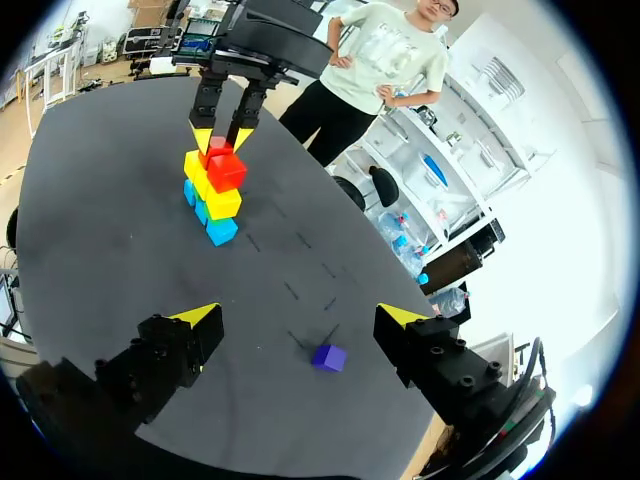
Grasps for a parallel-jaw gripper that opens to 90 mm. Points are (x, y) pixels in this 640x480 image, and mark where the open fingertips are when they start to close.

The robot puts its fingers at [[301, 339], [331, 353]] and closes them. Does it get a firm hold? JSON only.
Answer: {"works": false, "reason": "finger_hits_object"}

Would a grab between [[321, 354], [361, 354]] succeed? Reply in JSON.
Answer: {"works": false, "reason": "finger_hits_object"}

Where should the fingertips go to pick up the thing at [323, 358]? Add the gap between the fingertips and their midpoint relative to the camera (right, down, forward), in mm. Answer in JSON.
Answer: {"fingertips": [[314, 333], [330, 385]], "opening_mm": 82, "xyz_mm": [23, 175, 252]}

